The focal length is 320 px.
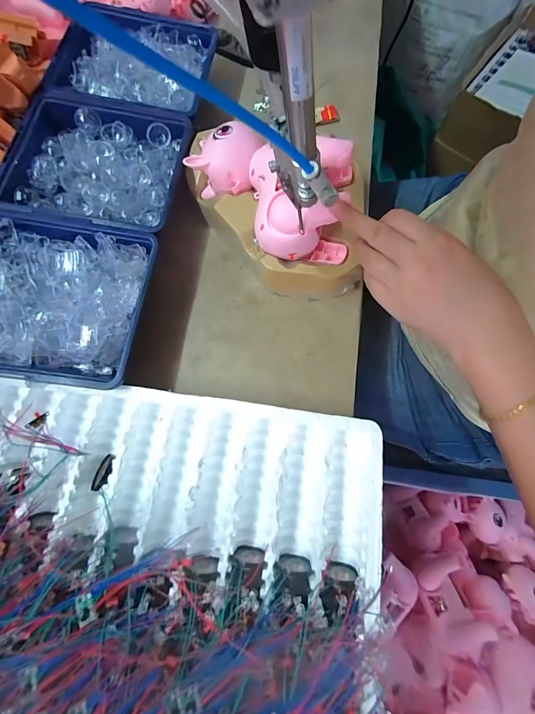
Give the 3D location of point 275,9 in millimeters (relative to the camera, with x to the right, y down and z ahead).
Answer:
(3, -108, 83)

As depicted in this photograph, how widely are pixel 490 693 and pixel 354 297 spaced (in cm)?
57.2

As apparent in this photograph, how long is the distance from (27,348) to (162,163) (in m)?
0.22

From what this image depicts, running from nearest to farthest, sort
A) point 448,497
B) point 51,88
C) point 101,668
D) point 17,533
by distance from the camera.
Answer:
point 101,668
point 17,533
point 51,88
point 448,497

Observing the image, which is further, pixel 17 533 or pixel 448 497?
pixel 448 497

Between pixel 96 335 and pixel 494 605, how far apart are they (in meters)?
0.69

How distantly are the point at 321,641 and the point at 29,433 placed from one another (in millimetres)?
264

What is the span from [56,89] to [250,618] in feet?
1.66

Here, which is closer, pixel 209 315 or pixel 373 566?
pixel 373 566

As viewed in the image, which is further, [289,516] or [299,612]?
[289,516]

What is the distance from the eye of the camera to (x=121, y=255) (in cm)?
29.6

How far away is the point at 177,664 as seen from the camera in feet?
0.78

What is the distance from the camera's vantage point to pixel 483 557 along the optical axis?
717 millimetres

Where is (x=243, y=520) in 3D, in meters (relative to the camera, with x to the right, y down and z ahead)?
(-0.018, 0.125, 0.290)

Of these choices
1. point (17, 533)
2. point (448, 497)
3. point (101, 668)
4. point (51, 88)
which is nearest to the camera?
point (101, 668)

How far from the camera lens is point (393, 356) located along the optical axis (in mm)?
387

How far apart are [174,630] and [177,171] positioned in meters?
0.38

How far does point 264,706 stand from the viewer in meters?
0.23

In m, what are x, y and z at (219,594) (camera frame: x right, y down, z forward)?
(-0.032, 0.161, 0.264)

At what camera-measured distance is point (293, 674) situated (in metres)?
0.24

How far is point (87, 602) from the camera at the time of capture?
243 mm

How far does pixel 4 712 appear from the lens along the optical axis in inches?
9.19

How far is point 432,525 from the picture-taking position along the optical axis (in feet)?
1.98
